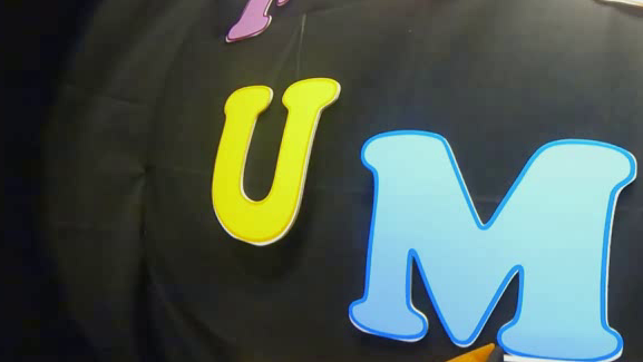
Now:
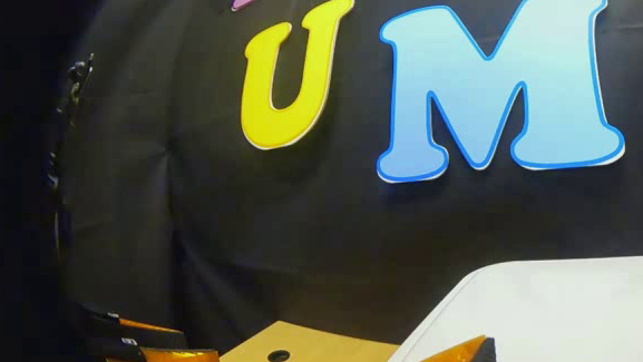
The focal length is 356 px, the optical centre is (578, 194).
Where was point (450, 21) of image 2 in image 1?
[444, 161]
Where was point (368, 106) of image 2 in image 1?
[344, 233]
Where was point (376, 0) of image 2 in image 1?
[367, 91]
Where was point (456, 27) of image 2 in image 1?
[449, 171]
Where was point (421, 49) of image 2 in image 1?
[406, 191]
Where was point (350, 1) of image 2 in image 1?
[336, 88]
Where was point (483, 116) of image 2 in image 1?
[470, 294]
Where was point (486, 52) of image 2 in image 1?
[482, 218]
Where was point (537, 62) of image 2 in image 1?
[540, 243]
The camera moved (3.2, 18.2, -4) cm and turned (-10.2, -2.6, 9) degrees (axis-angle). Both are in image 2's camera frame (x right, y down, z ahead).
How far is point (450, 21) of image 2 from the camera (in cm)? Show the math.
Match in image 1: (444, 161)
Lens distortion: too large to triangulate
Depth ~ 41.8 cm
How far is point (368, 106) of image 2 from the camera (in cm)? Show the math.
Match in image 1: (344, 233)
Lens distortion: too large to triangulate
Depth ~ 43.6 cm
